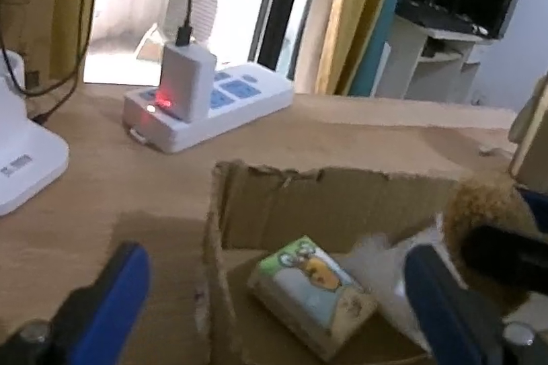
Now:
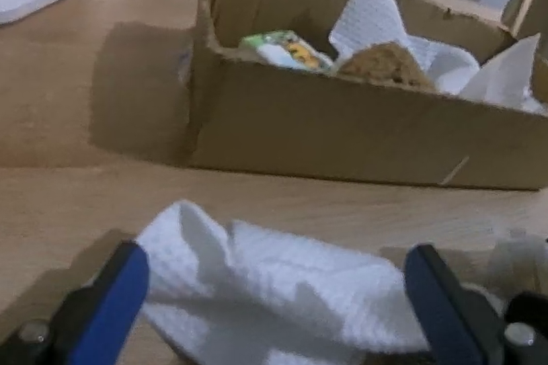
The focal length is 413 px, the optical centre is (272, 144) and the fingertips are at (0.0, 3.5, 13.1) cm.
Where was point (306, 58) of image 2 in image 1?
[325, 277]
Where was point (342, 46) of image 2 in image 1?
[364, 256]
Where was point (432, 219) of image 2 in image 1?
out of view
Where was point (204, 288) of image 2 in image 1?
out of view
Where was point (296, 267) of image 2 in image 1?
out of view
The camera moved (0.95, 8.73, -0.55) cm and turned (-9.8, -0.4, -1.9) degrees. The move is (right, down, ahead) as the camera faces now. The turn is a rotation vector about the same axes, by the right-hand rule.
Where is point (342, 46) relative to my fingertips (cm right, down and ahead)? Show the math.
In image 1: (364, 256)
Lens distortion: small
Corrected for the turn = (364, 256) rotated by (9.8, 0.4, 1.9) degrees = (362, 186)
Disparity in y = 186 − 46 = 140 px
Pixels from centre = 186 − 144 = 42 px
Depth = (focal length × move down − pixels from centre × move ahead) ÷ disparity = (413 × 8.73 − 42 × (-0.55)) ÷ 140 = (3605.49 − (-23.1)) ÷ 140 = 3628.59 ÷ 140 = 25.9 cm
Right of the camera ≈ 4.5 cm
Down from the camera ≈ -6.3 cm
Offset = (right, down, depth) − fingertips = (4.5, -6.3, 25.9) − (0.0, 3.5, 13.1) = (4.5, -9.8, 12.8) cm
Between the fingers? no
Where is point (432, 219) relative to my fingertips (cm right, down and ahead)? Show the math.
In image 1: out of view, so can't triangulate
Estimated depth ≈ 21.2 cm
Right of the camera ≈ 8.7 cm
Down from the camera ≈ 4.1 cm
Offset = (right, down, depth) − fingertips = (8.7, 4.1, 21.2) − (0.0, 3.5, 13.1) = (8.7, 0.6, 8.1) cm
Between the fingers? no
